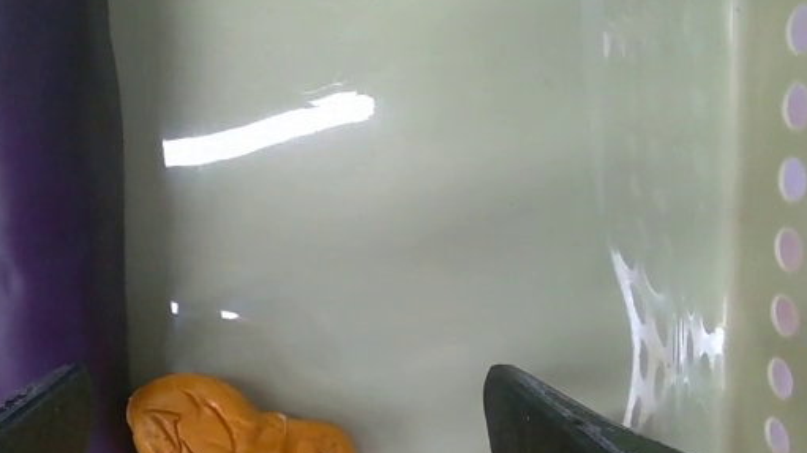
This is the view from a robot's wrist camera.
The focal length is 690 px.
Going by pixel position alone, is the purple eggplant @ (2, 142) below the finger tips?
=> No
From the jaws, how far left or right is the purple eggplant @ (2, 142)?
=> 5.4 cm to the left
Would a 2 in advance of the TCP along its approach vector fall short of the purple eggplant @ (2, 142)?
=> No
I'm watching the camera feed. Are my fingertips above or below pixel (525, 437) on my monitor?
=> Above
